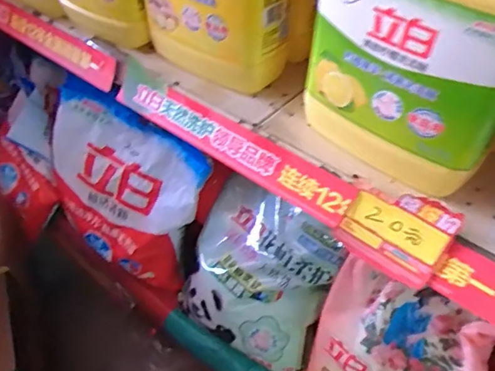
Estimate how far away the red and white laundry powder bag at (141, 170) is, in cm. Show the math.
Opposite edges: (68, 75), (178, 290)
Actual size ~ 41.1 cm
Apparent size = sqrt((178 - 68)**2 + (290 - 75)**2) = 242 px
Focal length ~ 450 px
Depth = focal length * actual size / apparent size = 450 * 41.1 / 242 = 76.4 cm
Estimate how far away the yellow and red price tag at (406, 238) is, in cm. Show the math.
Opposite edges: (350, 205), (446, 258)
Actual size ~ 9.9 cm
Apparent size = sqrt((446 - 350)**2 + (258 - 205)**2) = 110 px
Depth = focal length * actual size / apparent size = 450 * 9.9 / 110 = 40.5 cm
